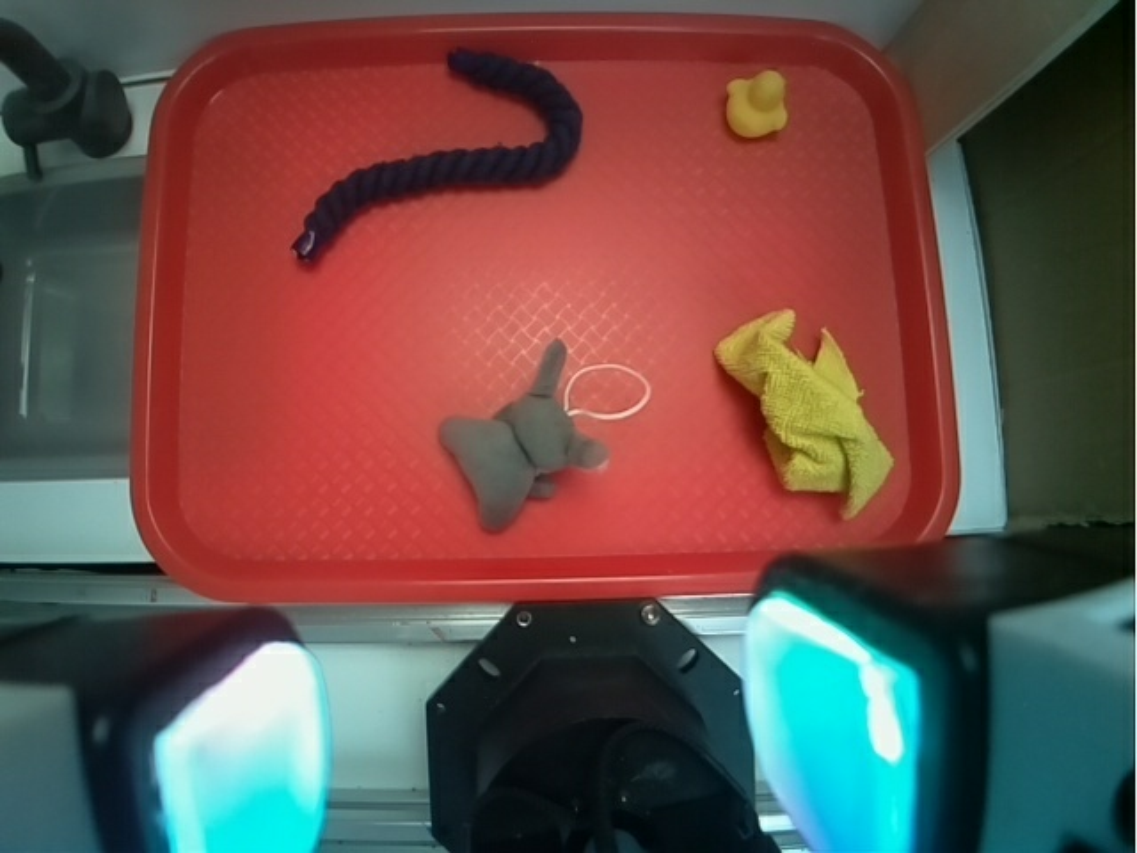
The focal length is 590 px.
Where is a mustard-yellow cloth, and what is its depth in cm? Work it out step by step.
Location: (807, 407)
Endpoints: (760, 318), (860, 510)
Span in the image = sqrt((860 - 760)^2 + (510 - 318)^2) = 216 px
True span ≈ 10.5 cm
Distance = focal length * true span / span in the image = 590 * 10.5 / 216 = 28.7 cm
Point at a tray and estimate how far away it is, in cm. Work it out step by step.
Location: (532, 567)
Endpoints: (138, 318), (941, 295)
Span in the image = sqrt((941 - 138)^2 + (318 - 295)^2) = 803 px
True span ≈ 40.1 cm
Distance = focal length * true span / span in the image = 590 * 40.1 / 803 = 29.5 cm
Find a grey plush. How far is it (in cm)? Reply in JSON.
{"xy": [521, 455], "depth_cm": 26.6}
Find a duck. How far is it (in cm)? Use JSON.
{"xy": [757, 103], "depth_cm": 28.6}
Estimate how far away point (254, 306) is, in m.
0.288
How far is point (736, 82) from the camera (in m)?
0.292
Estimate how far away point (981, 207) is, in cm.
30.2
